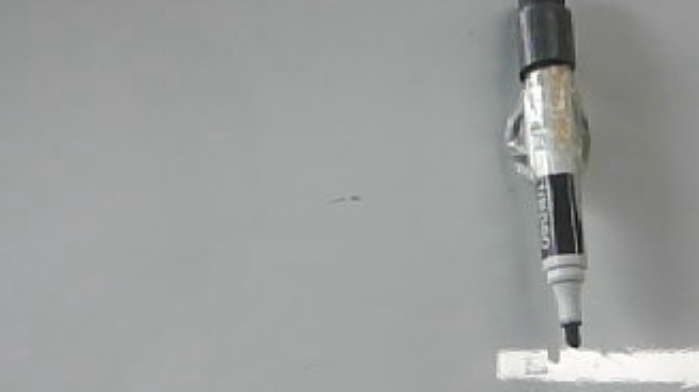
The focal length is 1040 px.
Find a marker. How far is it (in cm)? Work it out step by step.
Location: (546, 133)
Opposite edges: (512, 153), (587, 153)
Size in the image = 587 - 512 = 75 px
True size: about 2.6 cm
Depth = focal length * true size / size in the image = 1040 * 2.6 / 75 = 36.1 cm
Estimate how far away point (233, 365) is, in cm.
36.2
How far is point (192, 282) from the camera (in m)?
0.366
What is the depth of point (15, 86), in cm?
37.4
